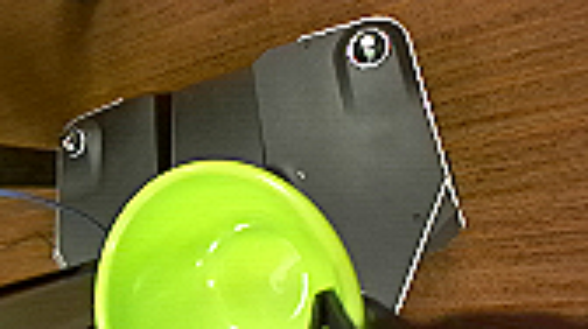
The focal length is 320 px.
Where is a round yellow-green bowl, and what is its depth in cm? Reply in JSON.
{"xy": [229, 253], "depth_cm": 16.7}
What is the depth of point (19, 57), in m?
1.029
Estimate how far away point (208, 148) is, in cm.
54.3
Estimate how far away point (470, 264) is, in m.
0.581
